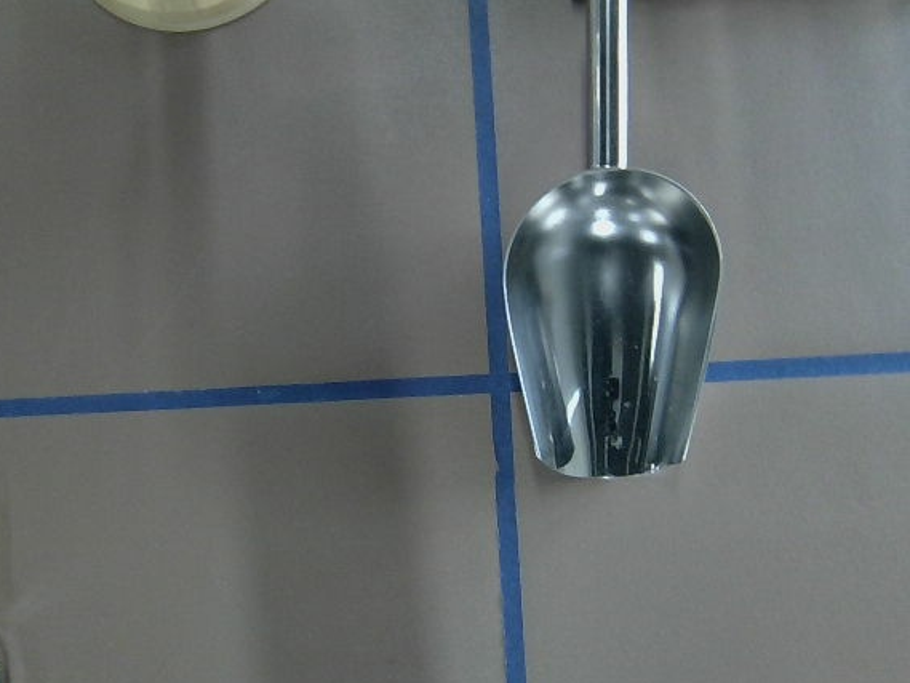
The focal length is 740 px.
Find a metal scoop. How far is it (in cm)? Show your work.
Position in the image: (613, 261)
Endpoints: (530, 211), (713, 232)
Span in the image = √((713 − 530)² + (232 − 211)²) = 184 px
Actual span ≈ 8.0 cm
Distance = focal length × actual span ÷ span in the image = 740 × 8.0 ÷ 184 = 32.2 cm
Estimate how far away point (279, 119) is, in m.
0.396
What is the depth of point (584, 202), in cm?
33.0
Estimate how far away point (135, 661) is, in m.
0.389
